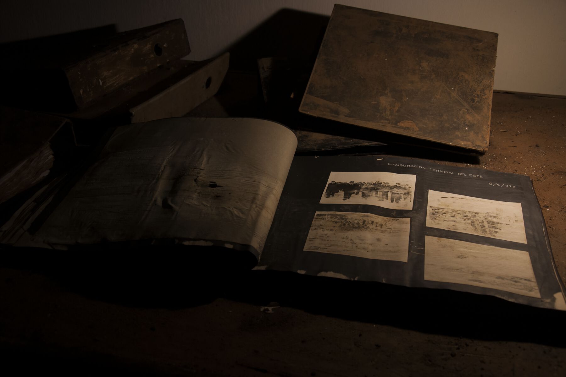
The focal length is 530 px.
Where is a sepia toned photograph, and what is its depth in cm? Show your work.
Position in the image: (479, 266)
Opposite edges: (424, 254), (534, 277)
Apparent size = sqrt((534 - 424)^2 + (277 - 254)^2) = 112 px
True size ≈ 12.5 cm
Depth = focal length * true size / apparent size = 530 * 12.5 / 112 = 59.2 cm
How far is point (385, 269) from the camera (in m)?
0.591
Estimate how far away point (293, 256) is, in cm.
61.3
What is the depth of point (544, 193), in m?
0.746
